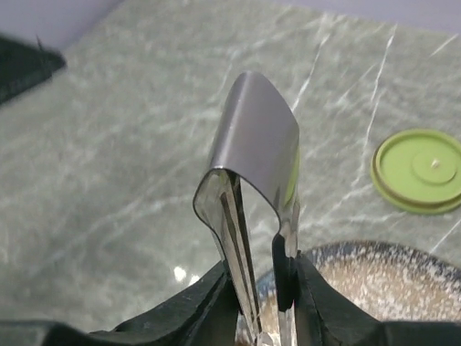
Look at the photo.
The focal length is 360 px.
A puck slides from the lid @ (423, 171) horizontally toward the left border of the image. Will it go over the image's central vertical line? Answer: Yes.
From the camera's own point of view, is the lid toward its right or left? Answer: Right.
